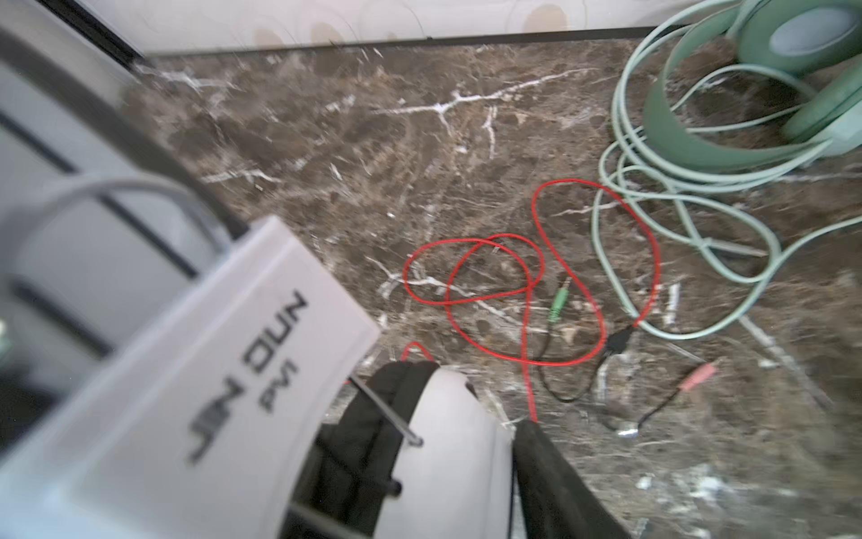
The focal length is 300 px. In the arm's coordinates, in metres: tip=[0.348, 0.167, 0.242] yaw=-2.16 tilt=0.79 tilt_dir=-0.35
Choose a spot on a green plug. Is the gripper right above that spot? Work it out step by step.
Green plug: pixel (557, 304)
Where the gripper would land: (426, 438)
Offset right in the picture ≈ 0.084 m
Offset up in the picture ≈ 0.074 m
Picture right, in the arm's axes = (cos(yaw), sin(yaw)) = (cos(-2.16), sin(-2.16)) = (-0.556, -0.831)
Picture up, in the arm's axes = (-sin(yaw), cos(yaw)) = (0.831, -0.556)
Move = offset right × picture right + offset up × picture up = 0.084 × (-0.556, -0.831) + 0.074 × (0.831, -0.556) = (0.015, -0.111) m
New position = tip + move = (0.348, 0.167) + (0.015, -0.111) = (0.363, 0.056) m
Distance to move = √(0.015² + (-0.111)²) = 0.112 m
Lined up (within 0.02 m)? 0.112 ≥ 0.02, so no
